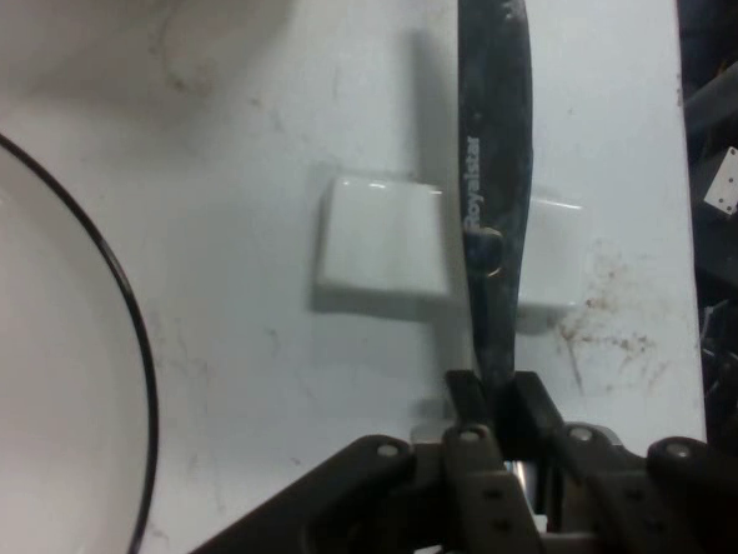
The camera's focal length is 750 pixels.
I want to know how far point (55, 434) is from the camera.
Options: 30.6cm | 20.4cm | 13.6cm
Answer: 20.4cm
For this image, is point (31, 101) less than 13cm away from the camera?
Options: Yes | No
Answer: No
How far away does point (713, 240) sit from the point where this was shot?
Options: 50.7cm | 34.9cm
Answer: 50.7cm
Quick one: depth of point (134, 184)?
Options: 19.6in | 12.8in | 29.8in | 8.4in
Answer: 8.4in
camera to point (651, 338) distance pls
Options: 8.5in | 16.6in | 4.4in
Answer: 8.5in
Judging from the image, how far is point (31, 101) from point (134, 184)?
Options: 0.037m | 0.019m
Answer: 0.037m
